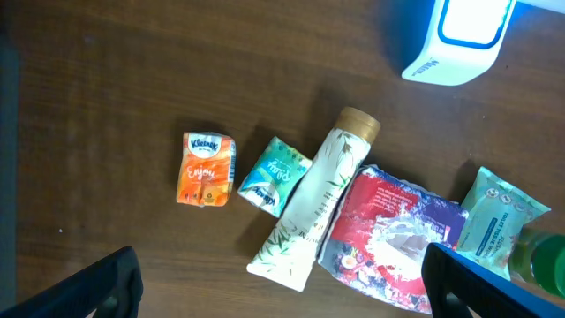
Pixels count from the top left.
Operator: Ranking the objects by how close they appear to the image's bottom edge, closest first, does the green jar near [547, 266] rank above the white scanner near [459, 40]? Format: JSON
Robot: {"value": "yes"}
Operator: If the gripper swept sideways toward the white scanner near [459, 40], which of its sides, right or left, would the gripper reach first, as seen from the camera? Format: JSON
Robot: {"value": "left"}
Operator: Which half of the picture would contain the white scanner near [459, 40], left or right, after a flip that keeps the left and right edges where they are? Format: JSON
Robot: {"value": "right"}
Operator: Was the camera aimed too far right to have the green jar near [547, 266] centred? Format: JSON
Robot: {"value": "no"}
